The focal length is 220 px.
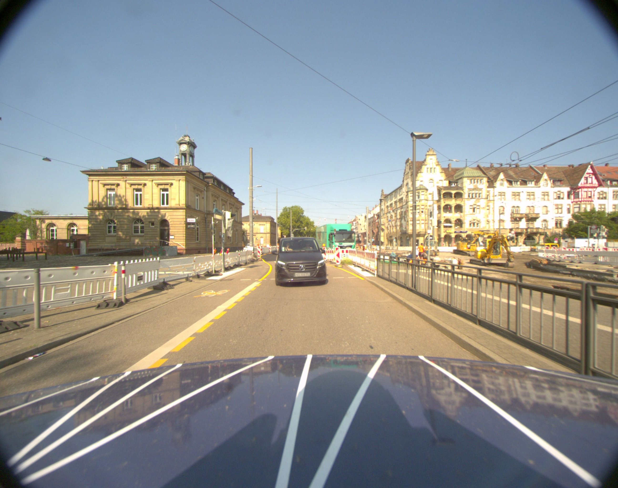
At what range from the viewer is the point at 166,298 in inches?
279

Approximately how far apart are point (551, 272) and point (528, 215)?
53.2 m

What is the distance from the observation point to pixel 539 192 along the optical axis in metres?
53.9

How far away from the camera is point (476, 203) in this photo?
52112 mm

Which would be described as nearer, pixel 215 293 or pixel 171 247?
pixel 215 293

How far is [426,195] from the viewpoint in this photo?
53954 millimetres

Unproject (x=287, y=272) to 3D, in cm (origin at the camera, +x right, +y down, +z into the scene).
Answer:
(-79, 91, 744)

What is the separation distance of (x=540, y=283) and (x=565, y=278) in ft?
11.7

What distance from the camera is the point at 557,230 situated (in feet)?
177

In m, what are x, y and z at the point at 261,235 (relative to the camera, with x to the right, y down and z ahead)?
(-16.68, -3.65, 74.63)

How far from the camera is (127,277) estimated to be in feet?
20.9

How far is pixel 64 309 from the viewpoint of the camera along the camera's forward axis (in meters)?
4.96

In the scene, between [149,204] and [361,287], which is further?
[149,204]

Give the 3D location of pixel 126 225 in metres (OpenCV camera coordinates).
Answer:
(-22.54, -2.61, 26.66)

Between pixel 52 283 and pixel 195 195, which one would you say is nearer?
pixel 52 283

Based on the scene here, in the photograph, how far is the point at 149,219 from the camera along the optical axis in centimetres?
2657

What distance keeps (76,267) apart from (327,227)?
65.9 ft

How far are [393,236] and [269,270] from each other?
62.7 m

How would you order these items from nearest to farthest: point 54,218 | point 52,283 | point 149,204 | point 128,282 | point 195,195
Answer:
point 52,283
point 128,282
point 149,204
point 195,195
point 54,218

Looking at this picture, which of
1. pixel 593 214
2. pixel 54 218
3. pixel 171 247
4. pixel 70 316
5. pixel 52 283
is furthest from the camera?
pixel 593 214

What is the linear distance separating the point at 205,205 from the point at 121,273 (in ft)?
93.0

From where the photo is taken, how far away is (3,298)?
414cm

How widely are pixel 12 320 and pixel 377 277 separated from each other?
10.0 metres
